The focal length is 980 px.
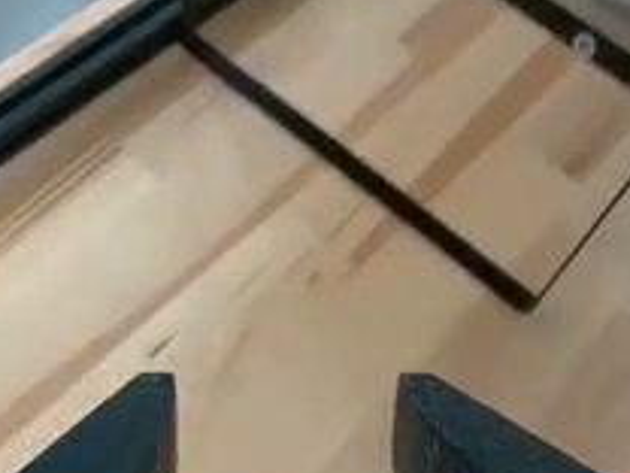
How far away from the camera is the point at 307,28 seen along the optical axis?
49.1 centimetres

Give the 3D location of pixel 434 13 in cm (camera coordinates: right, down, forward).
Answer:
(5.9, -11.4, 51.3)

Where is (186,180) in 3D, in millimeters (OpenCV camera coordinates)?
(-58, -25, 428)

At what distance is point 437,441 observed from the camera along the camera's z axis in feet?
0.296

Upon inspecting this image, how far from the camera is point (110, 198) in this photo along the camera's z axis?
1.359 feet

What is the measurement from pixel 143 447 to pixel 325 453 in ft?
0.976

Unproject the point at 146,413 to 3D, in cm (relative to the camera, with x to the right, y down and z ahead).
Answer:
(-1.6, 1.7, 9.1)

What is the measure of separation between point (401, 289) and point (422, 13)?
165 millimetres

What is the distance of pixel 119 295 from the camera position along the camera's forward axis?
391 mm

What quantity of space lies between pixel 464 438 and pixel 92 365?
0.302m

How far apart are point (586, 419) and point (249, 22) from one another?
24.1 cm

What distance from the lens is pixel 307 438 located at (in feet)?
1.229

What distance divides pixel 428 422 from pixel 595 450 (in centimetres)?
32.6

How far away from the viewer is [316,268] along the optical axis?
417 mm

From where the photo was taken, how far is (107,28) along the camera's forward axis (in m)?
0.439

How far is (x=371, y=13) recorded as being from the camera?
0.504 metres

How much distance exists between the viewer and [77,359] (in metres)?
0.372

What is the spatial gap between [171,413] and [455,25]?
0.443 meters
